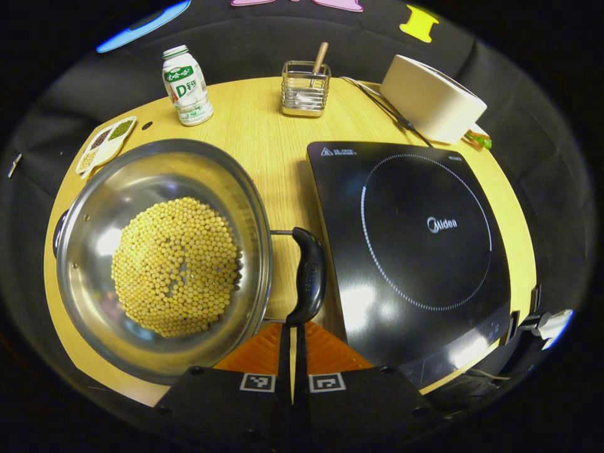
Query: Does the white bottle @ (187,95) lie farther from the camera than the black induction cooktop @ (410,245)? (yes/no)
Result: yes
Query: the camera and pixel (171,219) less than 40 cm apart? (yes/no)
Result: yes
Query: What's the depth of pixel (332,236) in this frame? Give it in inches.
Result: In this image, the depth of pixel (332,236) is roughly 6.5 in.
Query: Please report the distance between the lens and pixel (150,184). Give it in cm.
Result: Relative to the camera, pixel (150,184) sits at a depth of 19.2 cm.
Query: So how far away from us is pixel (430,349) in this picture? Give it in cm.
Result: The depth of pixel (430,349) is 12.8 cm.
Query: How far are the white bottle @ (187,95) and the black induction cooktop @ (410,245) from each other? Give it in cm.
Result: The black induction cooktop @ (410,245) lies at a distance from the white bottle @ (187,95) of about 38.0 cm.
